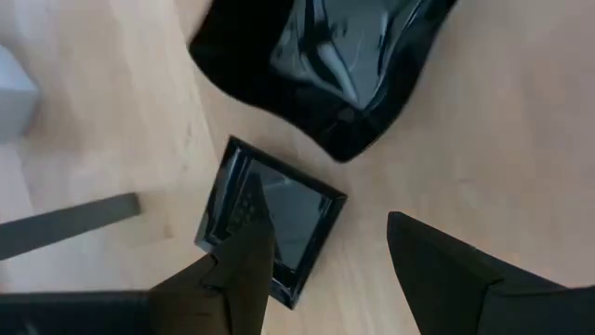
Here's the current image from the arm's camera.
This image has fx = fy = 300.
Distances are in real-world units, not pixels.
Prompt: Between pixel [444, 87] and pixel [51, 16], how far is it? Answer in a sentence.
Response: Pixel [51, 16] and pixel [444, 87] are 26.2 centimeters apart.

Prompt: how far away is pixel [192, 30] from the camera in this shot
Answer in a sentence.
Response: Relative to the camera, pixel [192, 30] sits at a depth of 16.7 centimeters.

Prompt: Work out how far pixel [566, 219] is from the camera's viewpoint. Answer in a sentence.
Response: The z-distance from the camera to pixel [566, 219] is 11.1 centimeters.

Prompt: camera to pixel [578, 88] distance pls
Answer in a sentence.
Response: The z-distance from the camera to pixel [578, 88] is 10.6 centimeters.

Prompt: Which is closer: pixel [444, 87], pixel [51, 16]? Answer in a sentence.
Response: Of pixel [444, 87] and pixel [51, 16], the shallower in depth is pixel [444, 87].

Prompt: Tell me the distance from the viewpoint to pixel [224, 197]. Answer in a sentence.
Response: The camera depth at pixel [224, 197] is 15.8 centimeters.

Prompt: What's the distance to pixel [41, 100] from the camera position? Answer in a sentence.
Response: The camera sees pixel [41, 100] at a depth of 22.3 centimeters.

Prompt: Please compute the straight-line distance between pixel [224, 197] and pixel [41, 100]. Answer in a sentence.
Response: Between pixel [224, 197] and pixel [41, 100], the distance is 18.0 centimeters.

